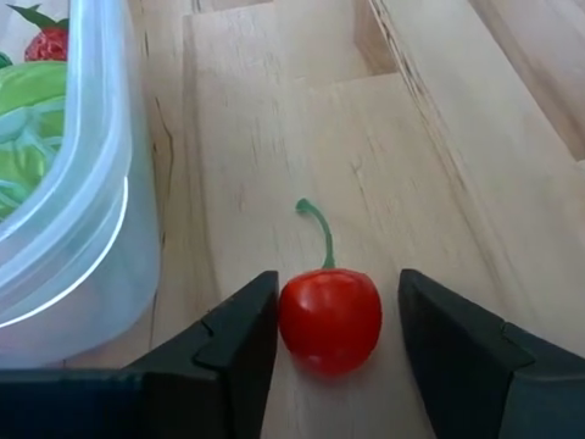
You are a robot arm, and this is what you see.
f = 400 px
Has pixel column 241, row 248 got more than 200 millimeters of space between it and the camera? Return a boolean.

false

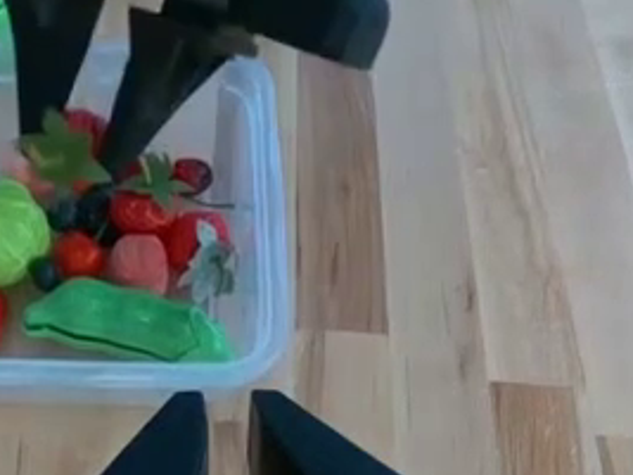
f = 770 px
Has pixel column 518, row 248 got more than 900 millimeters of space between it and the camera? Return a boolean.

false

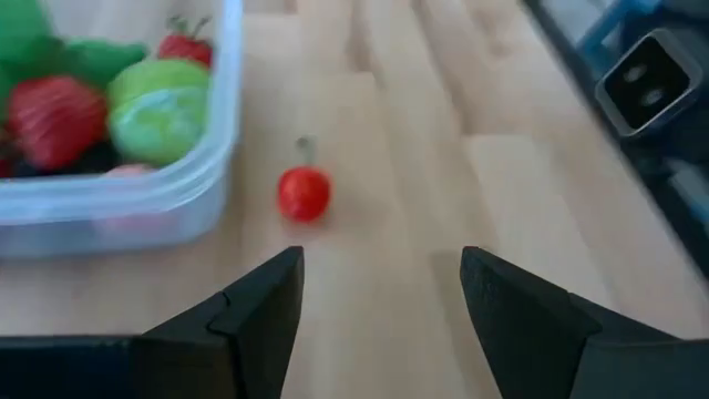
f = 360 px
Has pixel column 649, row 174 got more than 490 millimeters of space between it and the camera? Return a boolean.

false

